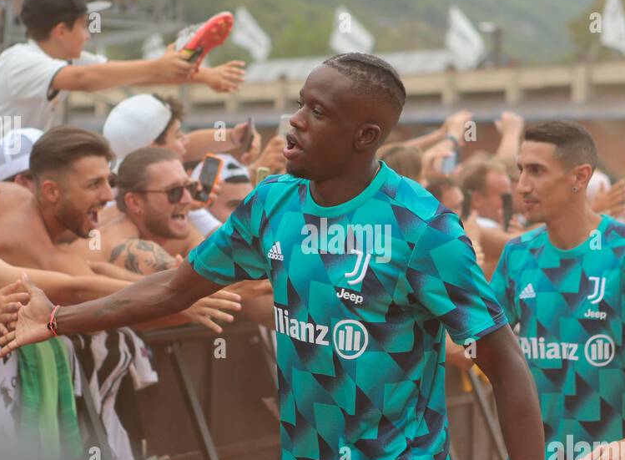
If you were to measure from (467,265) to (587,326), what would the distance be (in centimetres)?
155

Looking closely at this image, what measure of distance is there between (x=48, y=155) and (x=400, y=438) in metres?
2.30

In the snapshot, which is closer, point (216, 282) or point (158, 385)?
point (216, 282)

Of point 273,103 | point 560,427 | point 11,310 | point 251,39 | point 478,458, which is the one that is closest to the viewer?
point 11,310

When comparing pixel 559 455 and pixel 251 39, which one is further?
pixel 251 39

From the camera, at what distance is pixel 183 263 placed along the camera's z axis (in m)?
3.78

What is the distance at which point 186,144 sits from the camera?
7.30 meters

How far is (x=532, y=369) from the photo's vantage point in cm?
470

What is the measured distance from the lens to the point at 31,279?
460 centimetres

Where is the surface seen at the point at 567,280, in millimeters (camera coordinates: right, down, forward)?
(980, 192, 4713)

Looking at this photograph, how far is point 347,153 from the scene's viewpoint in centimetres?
335

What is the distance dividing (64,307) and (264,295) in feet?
5.77

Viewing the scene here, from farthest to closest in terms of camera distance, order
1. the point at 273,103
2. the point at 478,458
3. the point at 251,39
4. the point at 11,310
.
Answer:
the point at 273,103
the point at 251,39
the point at 478,458
the point at 11,310

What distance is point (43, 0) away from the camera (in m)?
6.70

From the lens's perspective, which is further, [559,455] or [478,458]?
[478,458]

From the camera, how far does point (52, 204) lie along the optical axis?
5015 millimetres

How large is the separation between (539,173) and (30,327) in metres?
2.07

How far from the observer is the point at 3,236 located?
195 inches

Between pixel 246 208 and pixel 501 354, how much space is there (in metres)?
0.88

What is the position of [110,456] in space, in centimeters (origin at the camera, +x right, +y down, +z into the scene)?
(-80, 90, 489)

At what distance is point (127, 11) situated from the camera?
13131mm

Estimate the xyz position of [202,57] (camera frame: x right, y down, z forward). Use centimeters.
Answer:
(-51, -80, 578)

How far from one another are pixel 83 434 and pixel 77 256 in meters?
0.72
